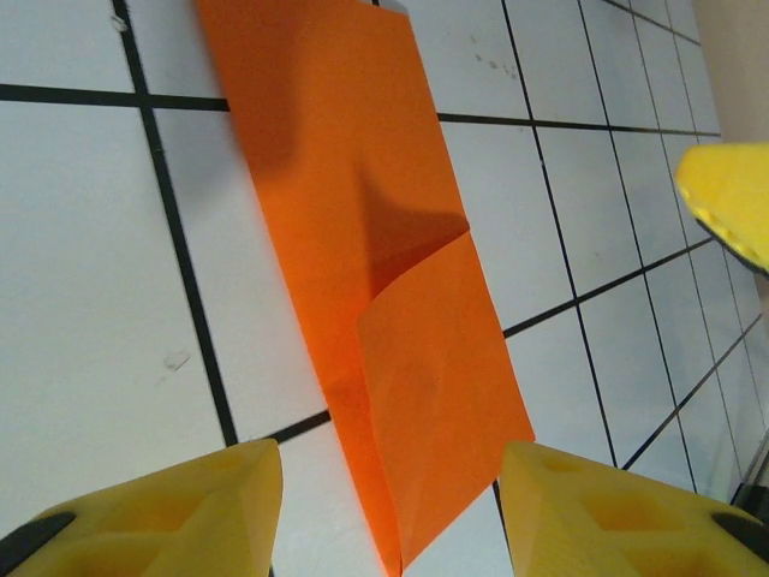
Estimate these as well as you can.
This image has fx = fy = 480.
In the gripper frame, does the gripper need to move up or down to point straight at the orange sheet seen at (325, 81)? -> up
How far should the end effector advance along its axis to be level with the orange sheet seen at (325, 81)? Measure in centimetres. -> 11.4 centimetres
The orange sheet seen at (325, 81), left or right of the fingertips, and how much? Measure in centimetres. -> left by 2.2 centimetres
